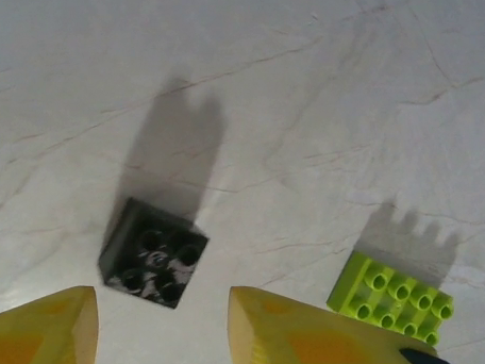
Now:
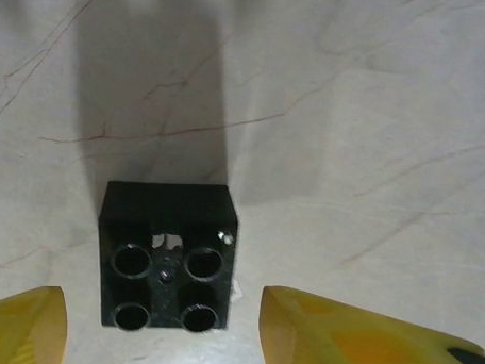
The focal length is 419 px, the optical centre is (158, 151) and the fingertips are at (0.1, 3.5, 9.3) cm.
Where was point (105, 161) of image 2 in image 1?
[132, 183]
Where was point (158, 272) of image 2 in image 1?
[156, 257]
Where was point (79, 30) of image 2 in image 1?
[154, 105]
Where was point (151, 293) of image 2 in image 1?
[146, 269]
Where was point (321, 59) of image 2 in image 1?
[263, 170]
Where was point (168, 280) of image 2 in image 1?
[159, 264]
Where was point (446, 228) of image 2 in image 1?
[293, 289]
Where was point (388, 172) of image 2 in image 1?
[274, 244]
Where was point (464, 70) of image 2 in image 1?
[320, 200]
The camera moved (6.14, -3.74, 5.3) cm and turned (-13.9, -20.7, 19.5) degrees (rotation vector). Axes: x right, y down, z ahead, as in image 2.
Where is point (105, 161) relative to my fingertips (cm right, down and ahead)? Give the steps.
Same point in image 1: (132, 183)
Lens distortion: small
Corrected for the turn = (132, 183) rotated by (13.9, 20.7, -19.5) degrees = (281, 61)
Parallax in x = 281 − 105 = 176 px
Pixels from centre = 281 − 158 = 123 px
Depth = (focal length × move right − pixels from centre × move ahead) ÷ parallax = (419 × 6.14 − 123 × 5.3) ÷ 176 = (2572.66 − 651.9) ÷ 176 = 1920.76 ÷ 176 = 10.9 cm
Right of the camera = (x − centre x) × depth ÷ focal length = (105 − 158) × 10.9 ÷ 419 = -1.4 cm
Down from the camera = (y − centre y) × depth ÷ focal length = (161 − 151) × 10.9 ÷ 419 = 0.3 cm
From the fingertips = (right, down, depth) − fingertips = (-1.4, 0.3, 10.9) − (0.1, 3.5, 9.3) = (-1.5, -3.2, 1.6) cm
If I closed now, would that point be between the fingertips? no
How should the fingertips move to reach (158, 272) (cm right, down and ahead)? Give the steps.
Same point in image 1: (156, 257)
Lens distortion: small
Corrected for the turn = (156, 257) rotated by (13.9, 20.7, -19.5) degrees = (330, 126)
Parallax in x = 330 − 158 = 172 px
Pixels from centre = 330 − 158 = 172 px
Depth = (focal length × move right − pixels from centre × move ahead) ÷ parallax = (419 × 6.14 − 172 × 5.3) ÷ 172 = (2572.66 − 911.6) ÷ 172 = 1661.06 ÷ 172 = 9.7 cm
Right of the camera = (x − centre x) × depth ÷ focal length = (158 − 158) × 9.7 ÷ 419 = 0.0 cm
Down from the camera = (y − centre y) × depth ÷ focal length = (272 − 151) × 9.7 ÷ 419 = 2.8 cm
From the fingertips = (right, down, depth) − fingertips = (0.0, 2.8, 9.7) − (0.1, 3.5, 9.3) = (-0.1, -0.7, 0.4) cm
If I closed now, would that point be between the fingertips? maybe
